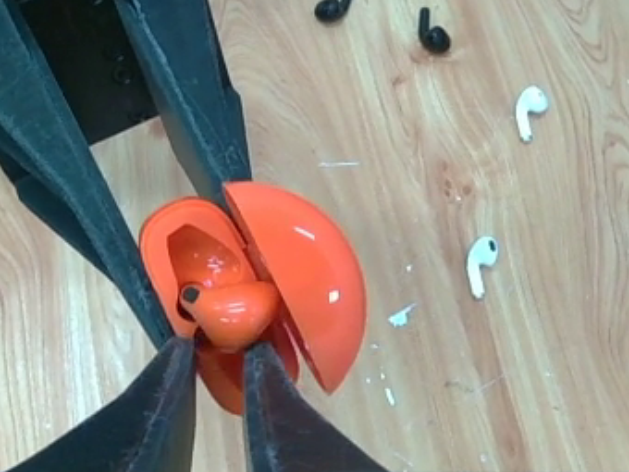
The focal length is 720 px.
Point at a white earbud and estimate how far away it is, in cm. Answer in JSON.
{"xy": [533, 100], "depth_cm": 41.6}
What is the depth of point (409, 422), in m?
0.36
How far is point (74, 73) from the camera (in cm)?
18.8
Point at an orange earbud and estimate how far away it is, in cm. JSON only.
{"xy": [232, 313], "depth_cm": 13.8}
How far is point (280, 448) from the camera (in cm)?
8.9
